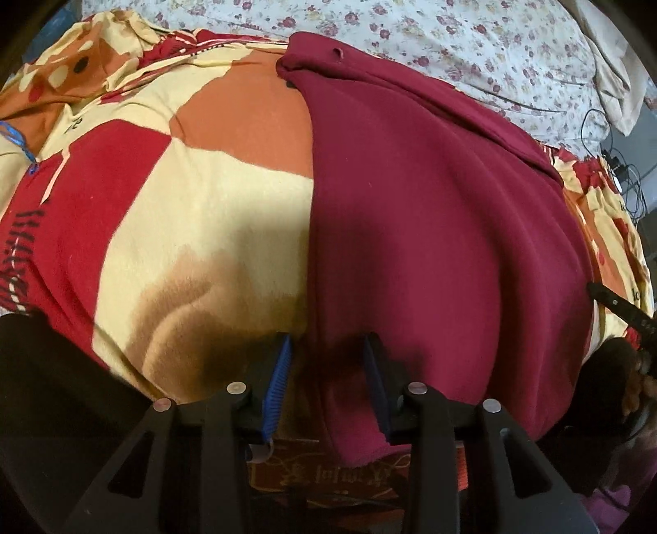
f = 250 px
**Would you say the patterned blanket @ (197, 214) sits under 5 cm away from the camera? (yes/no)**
No.

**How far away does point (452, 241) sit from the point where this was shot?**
14.3 cm or so.

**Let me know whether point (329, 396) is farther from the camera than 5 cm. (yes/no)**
Yes.

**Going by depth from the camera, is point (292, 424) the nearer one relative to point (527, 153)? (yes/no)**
Yes.

